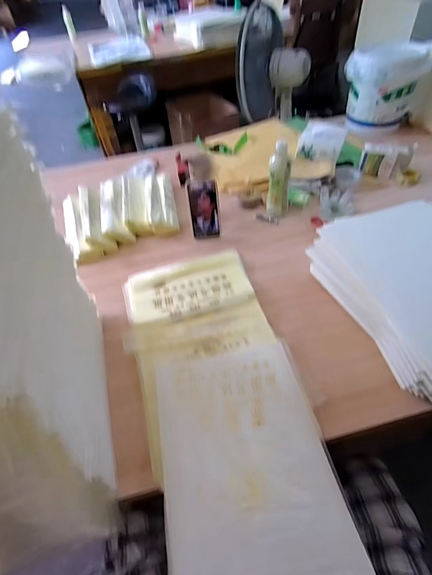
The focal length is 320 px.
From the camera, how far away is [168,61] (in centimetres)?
217.4

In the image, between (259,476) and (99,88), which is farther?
(99,88)

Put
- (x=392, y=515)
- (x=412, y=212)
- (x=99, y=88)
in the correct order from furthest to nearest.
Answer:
(x=99, y=88) > (x=412, y=212) > (x=392, y=515)

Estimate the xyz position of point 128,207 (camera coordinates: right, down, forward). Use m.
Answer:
(-0.263, -0.241, 0.961)

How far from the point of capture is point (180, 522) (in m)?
0.43

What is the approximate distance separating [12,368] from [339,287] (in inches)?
23.46

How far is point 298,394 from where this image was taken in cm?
58.0

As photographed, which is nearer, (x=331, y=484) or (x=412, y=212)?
(x=331, y=484)

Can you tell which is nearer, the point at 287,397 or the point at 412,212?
the point at 287,397

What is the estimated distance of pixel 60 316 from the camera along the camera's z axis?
452mm

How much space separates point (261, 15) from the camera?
116.9cm

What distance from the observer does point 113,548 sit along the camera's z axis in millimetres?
551

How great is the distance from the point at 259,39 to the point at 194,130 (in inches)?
42.09

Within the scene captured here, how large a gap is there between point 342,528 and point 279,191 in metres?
0.75

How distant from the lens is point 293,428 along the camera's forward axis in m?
0.53

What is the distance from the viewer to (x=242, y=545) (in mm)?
422

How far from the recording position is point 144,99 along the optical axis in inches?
77.58

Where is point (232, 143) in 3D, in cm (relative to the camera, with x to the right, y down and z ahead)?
(6.4, -54.6, 120.7)

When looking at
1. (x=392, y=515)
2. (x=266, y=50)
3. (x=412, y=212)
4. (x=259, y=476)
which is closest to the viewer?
(x=259, y=476)

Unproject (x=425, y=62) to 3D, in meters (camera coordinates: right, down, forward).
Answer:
(0.697, -0.749, 1.058)

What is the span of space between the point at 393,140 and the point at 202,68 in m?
1.51

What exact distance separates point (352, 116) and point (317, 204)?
527 millimetres

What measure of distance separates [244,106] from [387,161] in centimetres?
62.0
